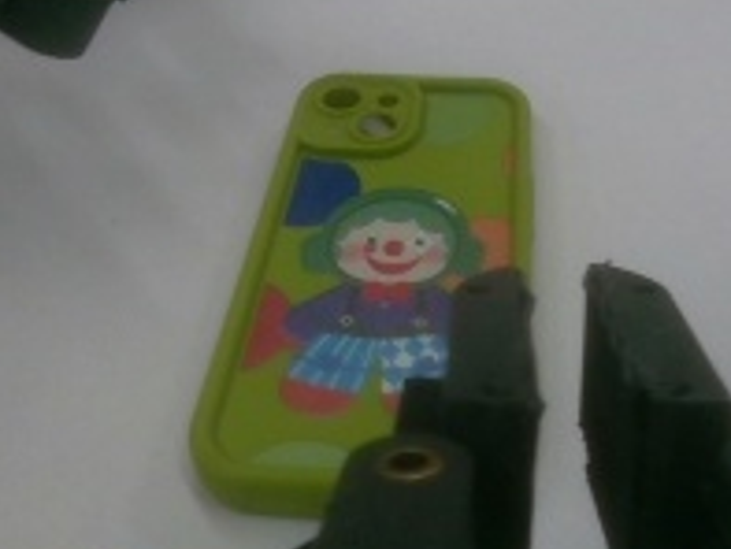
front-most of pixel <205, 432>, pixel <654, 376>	pixel <654, 376>
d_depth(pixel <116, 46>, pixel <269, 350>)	4.7 inches
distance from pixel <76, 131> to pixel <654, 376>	9.8 inches
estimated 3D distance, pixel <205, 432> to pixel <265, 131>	4.9 inches
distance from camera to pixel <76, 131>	11.2 inches
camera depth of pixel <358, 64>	11.8 inches
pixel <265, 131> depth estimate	10.9 inches
